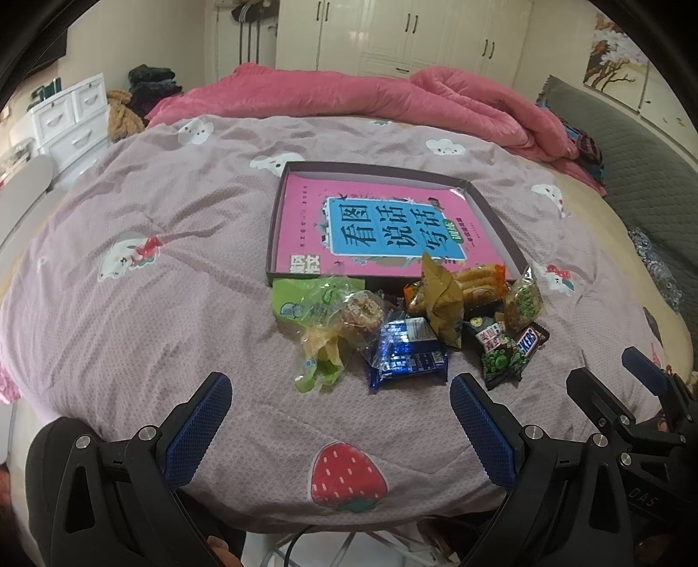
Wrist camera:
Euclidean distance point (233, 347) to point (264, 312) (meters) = 0.040
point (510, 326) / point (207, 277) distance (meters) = 0.304
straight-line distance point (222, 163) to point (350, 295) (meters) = 0.353
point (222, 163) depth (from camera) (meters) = 0.376
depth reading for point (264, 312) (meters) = 0.222
